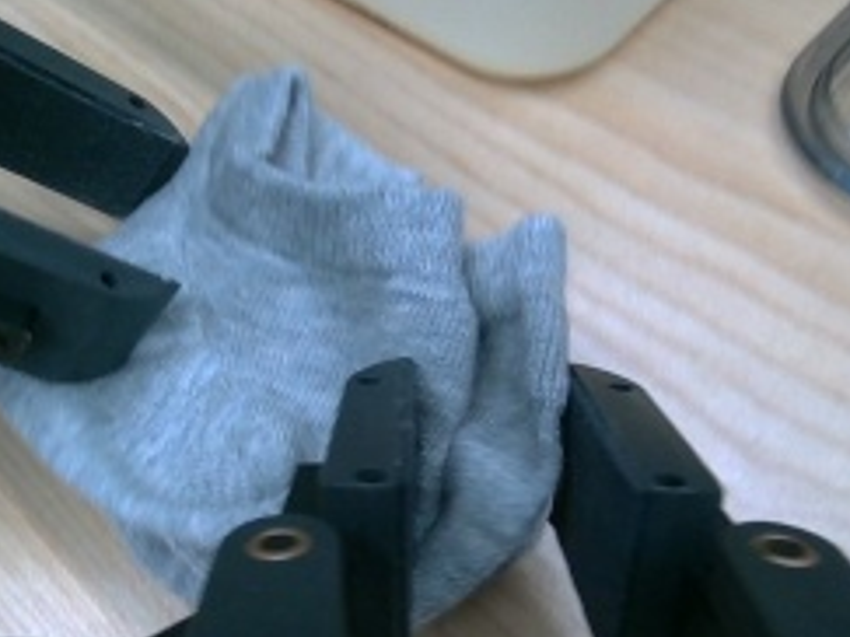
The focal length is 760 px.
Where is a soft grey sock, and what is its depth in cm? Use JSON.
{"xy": [306, 236], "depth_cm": 12.7}
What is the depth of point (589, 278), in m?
0.147
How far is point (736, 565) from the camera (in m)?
0.066
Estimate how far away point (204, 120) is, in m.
0.153
